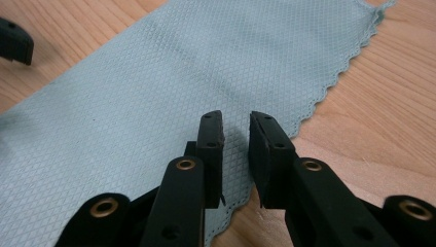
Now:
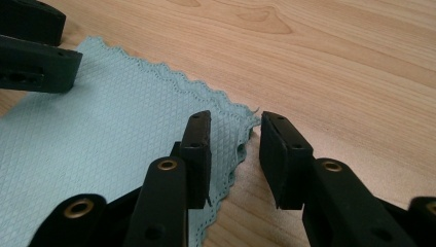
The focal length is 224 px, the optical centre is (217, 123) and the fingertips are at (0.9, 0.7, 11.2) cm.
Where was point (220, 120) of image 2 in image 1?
[365, 6]
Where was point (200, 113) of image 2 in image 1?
out of view
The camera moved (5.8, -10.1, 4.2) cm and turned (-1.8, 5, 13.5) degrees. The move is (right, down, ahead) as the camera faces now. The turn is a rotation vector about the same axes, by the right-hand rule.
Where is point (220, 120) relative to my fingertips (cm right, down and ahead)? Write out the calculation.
Match in image 1: (365, 6)
Lens distortion: small
Corrected for the turn = (365, 6) rotated by (1.8, -5, -13.5) degrees = (310, -26)
Disparity in y = -26 - 120 = -146 px
Pixels from centre = -26 - 123 = -149 px
Depth = (focal length * move down - pixels from centre * move ahead) / disparity = (224 * (-10.1) - (-149) * 4.2) / (-146) = (-2262.4 - (-625.8)) / (-146) = -1636.6 / (-146) = 11.2 cm
Right of the camera = (x - centre x) * depth / focal length = (220 - 217) * 11.2 / 224 = 0.1 cm
Down from the camera = (y - centre y) * depth / focal length = (120 - 123) * 11.2 / 224 = -0.1 cm
From the fingertips = (right, down, depth) - fingertips = (0.1, -0.1, 11.2) - (0.9, 0.7, 11.2) = (-0.8, -0.8, 0.0) cm
Between the fingers? yes
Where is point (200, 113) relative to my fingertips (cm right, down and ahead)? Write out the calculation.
Match in image 1: out of view, so can't triangulate
Depth by eye: about 9.3 cm
Right of the camera = (x - centre x) * depth / focal length = (200 - 217) * 9.3 / 224 = -0.7 cm
Down from the camera = (y - centre y) * depth / focal length = (113 - 123) * 9.3 / 224 = -0.4 cm
From the fingertips = (right, down, depth) - fingertips = (-0.7, -0.4, 9.3) - (0.9, 0.7, 11.2) = (-1.6, -1.1, -1.9) cm
Between the fingers? maybe
